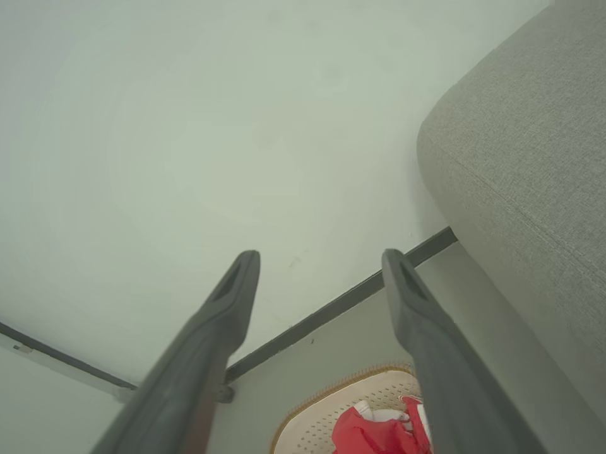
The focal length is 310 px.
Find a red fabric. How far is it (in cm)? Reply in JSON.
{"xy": [362, 437], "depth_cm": 39.3}
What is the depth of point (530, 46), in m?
0.33
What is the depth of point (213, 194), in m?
0.58
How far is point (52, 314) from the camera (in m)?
0.71
